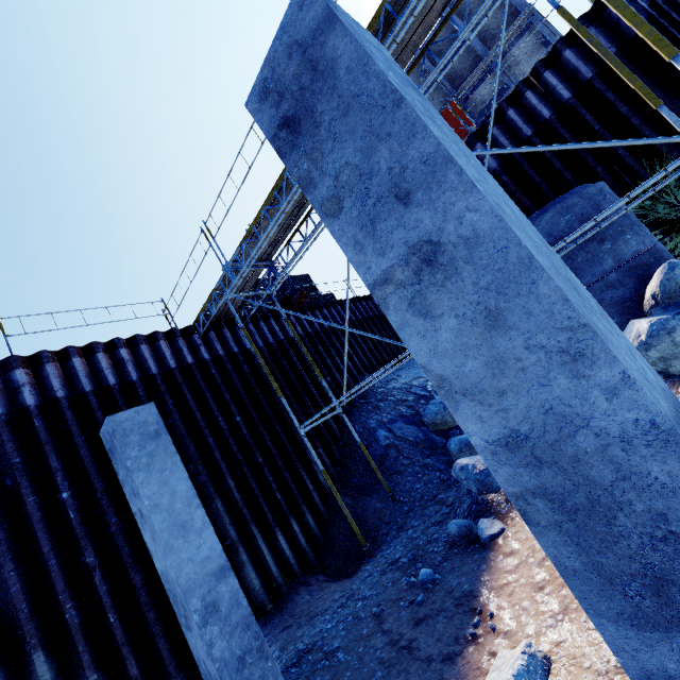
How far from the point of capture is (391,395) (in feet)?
42.2

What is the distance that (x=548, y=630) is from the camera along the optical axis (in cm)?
330

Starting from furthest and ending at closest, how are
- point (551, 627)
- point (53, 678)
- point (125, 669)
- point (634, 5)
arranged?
1. point (634, 5)
2. point (125, 669)
3. point (53, 678)
4. point (551, 627)

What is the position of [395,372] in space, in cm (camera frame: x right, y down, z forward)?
(242, 141, 1477)

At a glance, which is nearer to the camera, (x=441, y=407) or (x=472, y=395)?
(x=472, y=395)

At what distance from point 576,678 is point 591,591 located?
259 cm

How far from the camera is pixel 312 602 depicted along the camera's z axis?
7.21 m

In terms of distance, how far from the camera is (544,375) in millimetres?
1202

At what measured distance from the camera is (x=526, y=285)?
118 centimetres

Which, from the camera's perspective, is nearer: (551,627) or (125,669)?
(551,627)

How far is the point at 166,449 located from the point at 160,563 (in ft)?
4.56

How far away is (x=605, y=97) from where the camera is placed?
7.80 metres

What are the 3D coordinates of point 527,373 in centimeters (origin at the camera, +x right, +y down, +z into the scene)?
(68, 12, 124)

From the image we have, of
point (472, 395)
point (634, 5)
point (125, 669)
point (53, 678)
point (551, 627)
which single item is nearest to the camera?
point (472, 395)

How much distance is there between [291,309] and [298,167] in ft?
39.9

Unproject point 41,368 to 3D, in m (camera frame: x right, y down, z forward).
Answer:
(-6.63, 0.63, 7.56)

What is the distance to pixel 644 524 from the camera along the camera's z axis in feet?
3.63

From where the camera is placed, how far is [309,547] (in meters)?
9.02

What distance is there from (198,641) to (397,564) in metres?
3.59

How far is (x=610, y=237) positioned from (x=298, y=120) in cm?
655

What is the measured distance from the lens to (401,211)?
1.41 metres

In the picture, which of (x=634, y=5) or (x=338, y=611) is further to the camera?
(x=634, y=5)

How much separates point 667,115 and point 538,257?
5.55m
